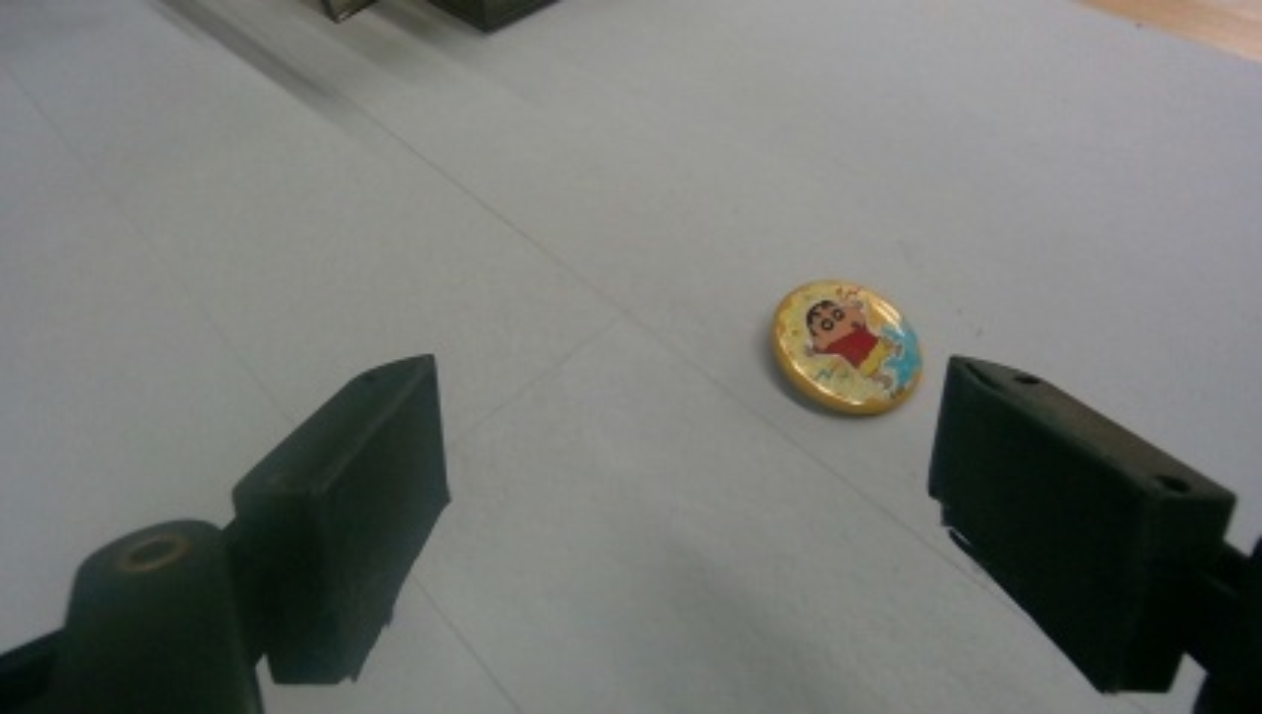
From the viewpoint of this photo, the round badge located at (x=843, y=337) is 19 centimeters away.
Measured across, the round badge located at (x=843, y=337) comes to 4 centimeters.
